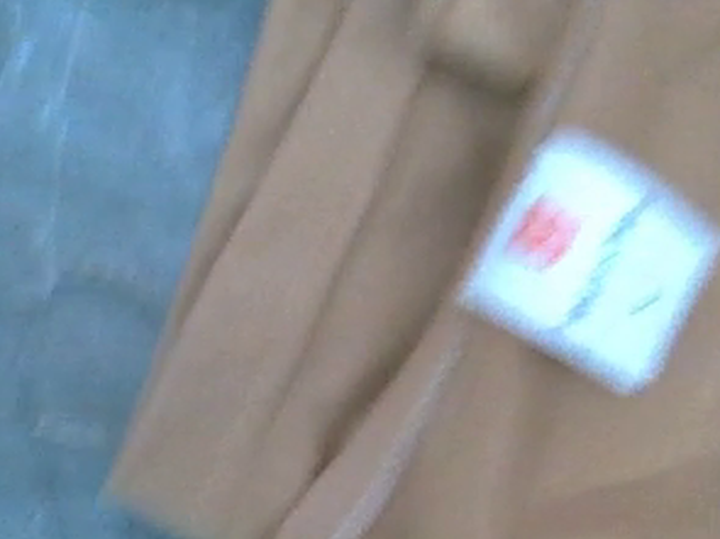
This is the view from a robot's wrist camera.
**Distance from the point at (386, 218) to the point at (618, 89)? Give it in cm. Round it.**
5 cm

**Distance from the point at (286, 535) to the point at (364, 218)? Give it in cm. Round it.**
6 cm

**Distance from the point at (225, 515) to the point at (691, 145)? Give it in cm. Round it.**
10 cm

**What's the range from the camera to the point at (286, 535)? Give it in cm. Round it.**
16 cm

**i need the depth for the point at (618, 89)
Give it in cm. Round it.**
17 cm

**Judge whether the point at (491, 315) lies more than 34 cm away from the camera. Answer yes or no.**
no

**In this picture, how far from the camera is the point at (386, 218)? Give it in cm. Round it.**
17 cm

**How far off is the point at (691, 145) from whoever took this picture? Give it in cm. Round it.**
17 cm

